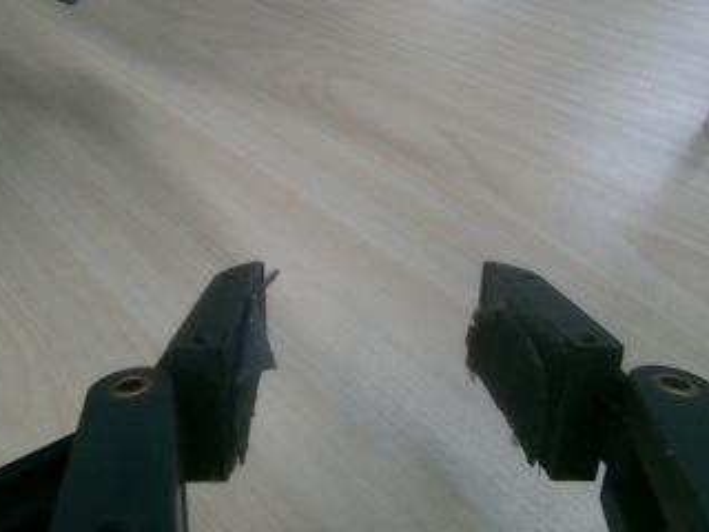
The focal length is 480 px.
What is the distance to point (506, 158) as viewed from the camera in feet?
0.70

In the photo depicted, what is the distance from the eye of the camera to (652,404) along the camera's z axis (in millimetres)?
64

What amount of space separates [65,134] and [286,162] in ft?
0.39

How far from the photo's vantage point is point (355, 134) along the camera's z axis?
0.23 metres

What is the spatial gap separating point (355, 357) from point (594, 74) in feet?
0.63

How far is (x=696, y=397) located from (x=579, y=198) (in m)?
0.15

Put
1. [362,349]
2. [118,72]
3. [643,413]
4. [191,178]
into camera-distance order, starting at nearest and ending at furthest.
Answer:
[643,413] < [362,349] < [191,178] < [118,72]

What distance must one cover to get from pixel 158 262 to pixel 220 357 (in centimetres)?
13.4

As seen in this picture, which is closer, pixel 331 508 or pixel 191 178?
pixel 331 508

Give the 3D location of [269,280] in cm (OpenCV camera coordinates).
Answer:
(-3.2, 0.5, 18.0)

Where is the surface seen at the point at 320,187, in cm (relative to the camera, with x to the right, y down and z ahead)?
(-1.5, -3.4, 20.7)

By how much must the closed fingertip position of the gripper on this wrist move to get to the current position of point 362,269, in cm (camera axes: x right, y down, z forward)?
(0.0, -0.5, 7.0)

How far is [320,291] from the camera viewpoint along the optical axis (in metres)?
0.18

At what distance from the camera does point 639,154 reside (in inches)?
8.29

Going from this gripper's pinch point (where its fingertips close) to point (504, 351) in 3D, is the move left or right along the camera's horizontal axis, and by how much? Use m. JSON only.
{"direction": "right", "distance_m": 0.024}

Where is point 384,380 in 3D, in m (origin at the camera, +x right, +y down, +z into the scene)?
(0.010, 0.037, 0.158)

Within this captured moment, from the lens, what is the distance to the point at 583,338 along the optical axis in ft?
0.24

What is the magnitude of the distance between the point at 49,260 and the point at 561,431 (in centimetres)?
19.7

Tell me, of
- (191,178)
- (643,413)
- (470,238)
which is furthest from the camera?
(191,178)

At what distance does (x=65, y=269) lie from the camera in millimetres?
188

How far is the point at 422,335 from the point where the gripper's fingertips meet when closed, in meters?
0.06

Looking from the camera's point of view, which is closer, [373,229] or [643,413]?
[643,413]

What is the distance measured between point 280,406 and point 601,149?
17.3 centimetres

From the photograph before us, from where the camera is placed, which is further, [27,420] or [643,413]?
[27,420]

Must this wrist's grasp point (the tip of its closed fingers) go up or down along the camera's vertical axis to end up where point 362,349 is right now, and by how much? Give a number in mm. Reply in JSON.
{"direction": "down", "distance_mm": 22}

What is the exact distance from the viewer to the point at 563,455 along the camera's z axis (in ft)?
0.25

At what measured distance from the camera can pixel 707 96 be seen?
230 millimetres
